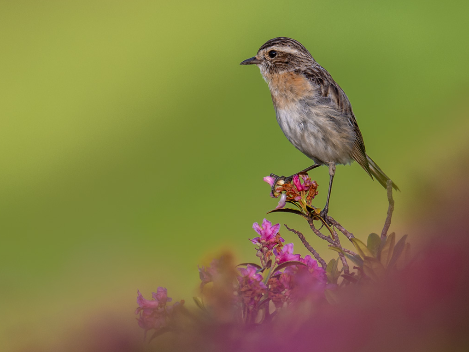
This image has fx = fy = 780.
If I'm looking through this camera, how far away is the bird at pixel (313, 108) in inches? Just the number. 18.0
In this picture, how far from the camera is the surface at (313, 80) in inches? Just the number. 18.2
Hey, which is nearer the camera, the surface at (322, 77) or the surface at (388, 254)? surface at (388, 254)
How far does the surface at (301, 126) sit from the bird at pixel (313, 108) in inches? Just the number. 0.5
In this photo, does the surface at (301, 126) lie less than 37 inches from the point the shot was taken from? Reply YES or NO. YES
